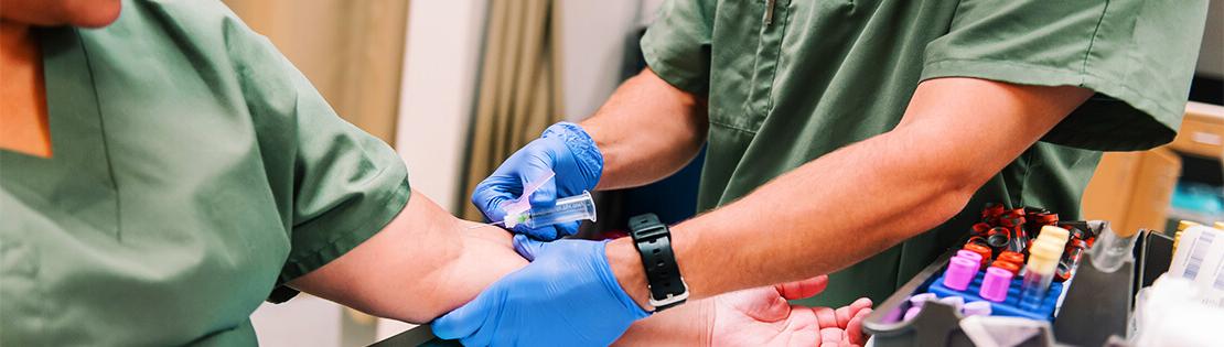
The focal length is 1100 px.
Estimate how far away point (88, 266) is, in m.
0.507
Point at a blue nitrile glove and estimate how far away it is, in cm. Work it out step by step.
Location: (537, 165)
Edges: (484, 213), (593, 144)
Span in pixels = √((593 − 484)² + (213 − 144)²) = 129 px
Real span ≈ 10.0 cm
Distance = focal length × real span / span in pixels = 1100 × 10.0 / 129 = 85.3 cm
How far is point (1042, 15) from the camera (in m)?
0.662
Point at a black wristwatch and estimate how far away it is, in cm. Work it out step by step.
Location: (658, 261)
Edges: (643, 215), (674, 305)
Span in pixels = √((674 − 643)² + (305 − 215)²) = 95 px
Real span ≈ 5.8 cm
Distance = focal length × real span / span in pixels = 1100 × 5.8 / 95 = 67.2 cm
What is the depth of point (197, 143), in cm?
55.4
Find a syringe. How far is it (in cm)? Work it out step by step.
Location: (553, 213)
Edges: (469, 227), (593, 204)
Span in pixels = √((593 − 469)² + (227 − 204)²) = 126 px
Real span ≈ 9.1 cm
Distance = focal length × real span / span in pixels = 1100 × 9.1 / 126 = 79.4 cm
